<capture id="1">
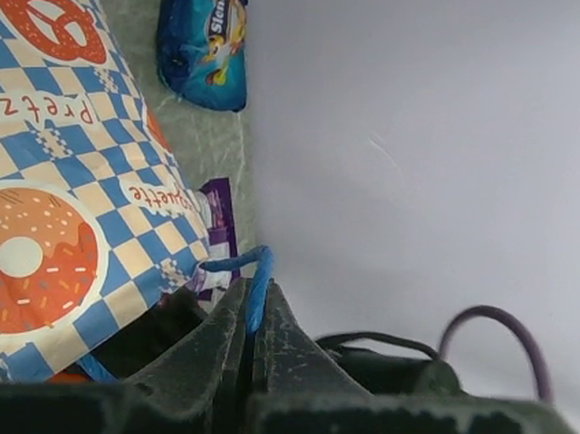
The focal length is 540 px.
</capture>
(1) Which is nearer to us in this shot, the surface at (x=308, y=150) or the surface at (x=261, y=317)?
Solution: Closer: the surface at (x=261, y=317)
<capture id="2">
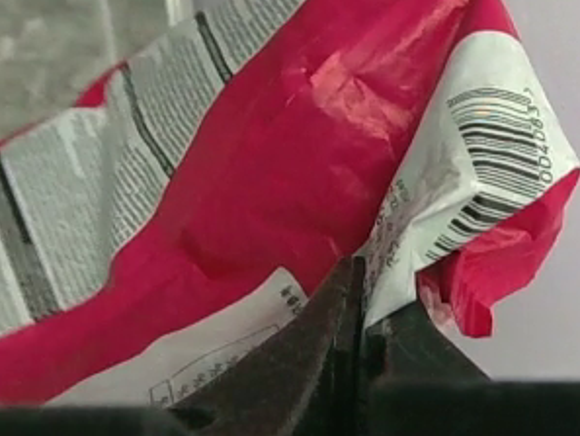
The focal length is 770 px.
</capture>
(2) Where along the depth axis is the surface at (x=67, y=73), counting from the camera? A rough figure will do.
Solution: Depth: 32 cm.
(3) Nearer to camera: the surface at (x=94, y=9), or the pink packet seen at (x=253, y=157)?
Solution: The pink packet seen at (x=253, y=157) sits closer.
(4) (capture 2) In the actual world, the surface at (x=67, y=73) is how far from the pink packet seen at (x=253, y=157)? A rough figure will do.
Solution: My estimate is 18 cm.
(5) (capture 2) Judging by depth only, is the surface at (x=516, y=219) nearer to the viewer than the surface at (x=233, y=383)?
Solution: no
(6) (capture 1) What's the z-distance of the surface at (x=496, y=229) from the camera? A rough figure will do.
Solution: 83 cm or so.
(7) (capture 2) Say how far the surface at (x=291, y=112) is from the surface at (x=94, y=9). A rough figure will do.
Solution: Estimated: 20 cm.
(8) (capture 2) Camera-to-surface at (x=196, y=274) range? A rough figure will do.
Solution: The surface at (x=196, y=274) sits about 17 cm away.
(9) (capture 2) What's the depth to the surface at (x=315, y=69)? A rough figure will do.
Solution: I'd say 15 cm.
